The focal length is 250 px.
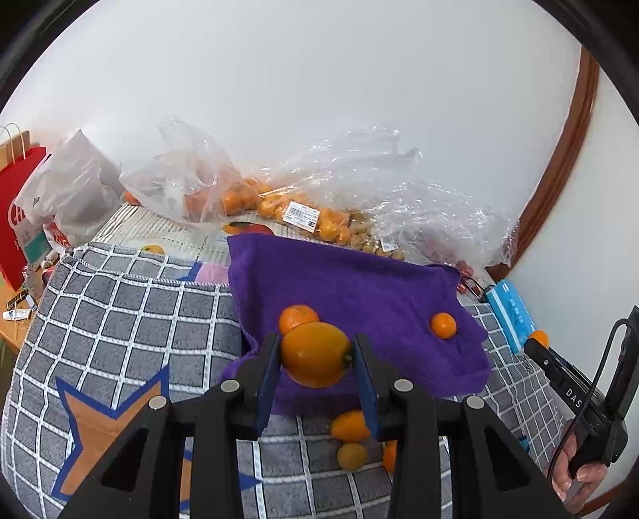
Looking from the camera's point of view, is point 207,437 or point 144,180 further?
point 144,180

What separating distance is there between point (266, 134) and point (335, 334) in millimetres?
404

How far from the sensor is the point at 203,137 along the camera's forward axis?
9.08 inches

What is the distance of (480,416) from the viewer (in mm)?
56

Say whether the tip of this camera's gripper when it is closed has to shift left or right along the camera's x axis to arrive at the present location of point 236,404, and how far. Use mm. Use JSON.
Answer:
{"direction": "left", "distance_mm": 26}

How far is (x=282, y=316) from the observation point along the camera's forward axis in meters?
0.244

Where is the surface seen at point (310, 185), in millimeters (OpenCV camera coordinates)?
(-8, -155, 394)

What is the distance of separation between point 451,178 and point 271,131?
400 mm

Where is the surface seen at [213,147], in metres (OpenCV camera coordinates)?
(-0.128, -0.162, 0.257)

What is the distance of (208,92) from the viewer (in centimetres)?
31.1

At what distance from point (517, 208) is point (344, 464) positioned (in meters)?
0.765

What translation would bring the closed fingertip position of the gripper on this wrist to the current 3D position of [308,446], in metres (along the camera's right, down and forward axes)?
(-0.006, 0.112, 0.046)

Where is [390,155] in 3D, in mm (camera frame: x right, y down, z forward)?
(137, -222, 394)

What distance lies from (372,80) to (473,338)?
0.463 meters

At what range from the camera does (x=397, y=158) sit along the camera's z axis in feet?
1.380

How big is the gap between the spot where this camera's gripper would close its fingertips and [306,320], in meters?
0.108

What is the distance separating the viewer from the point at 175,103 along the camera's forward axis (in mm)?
310

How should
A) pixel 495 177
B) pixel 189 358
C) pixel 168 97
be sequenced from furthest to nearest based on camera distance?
1. pixel 495 177
2. pixel 168 97
3. pixel 189 358

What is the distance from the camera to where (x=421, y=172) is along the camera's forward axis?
44.4 centimetres

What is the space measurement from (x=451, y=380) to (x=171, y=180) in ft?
1.298

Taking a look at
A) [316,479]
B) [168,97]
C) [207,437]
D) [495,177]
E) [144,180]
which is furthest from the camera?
[495,177]

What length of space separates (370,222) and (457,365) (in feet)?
0.906

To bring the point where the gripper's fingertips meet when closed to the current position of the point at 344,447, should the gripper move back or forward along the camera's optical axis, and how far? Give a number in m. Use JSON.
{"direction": "forward", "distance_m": 0.042}

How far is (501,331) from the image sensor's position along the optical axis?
1.224 feet

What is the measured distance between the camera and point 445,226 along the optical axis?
1.271 feet

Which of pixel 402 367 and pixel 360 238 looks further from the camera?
pixel 360 238

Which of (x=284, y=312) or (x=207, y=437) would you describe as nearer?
(x=207, y=437)
